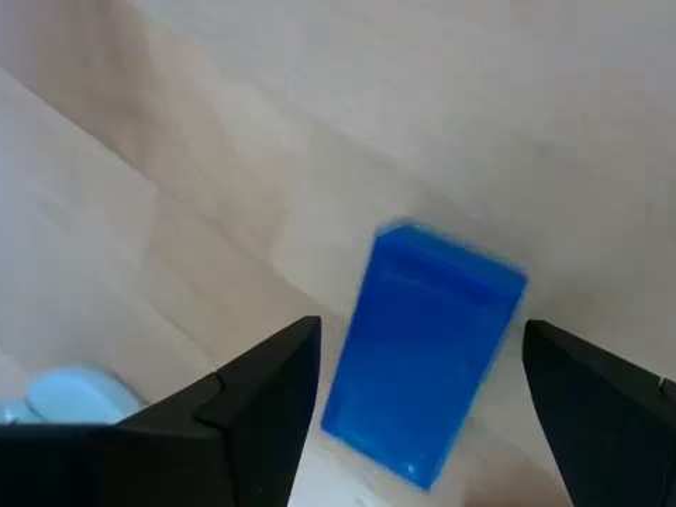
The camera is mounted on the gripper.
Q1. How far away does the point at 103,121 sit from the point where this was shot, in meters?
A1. 0.162 m from the camera.

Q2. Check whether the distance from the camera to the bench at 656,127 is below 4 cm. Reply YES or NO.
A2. NO

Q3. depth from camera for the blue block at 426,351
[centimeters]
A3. It's 10.2 cm away.

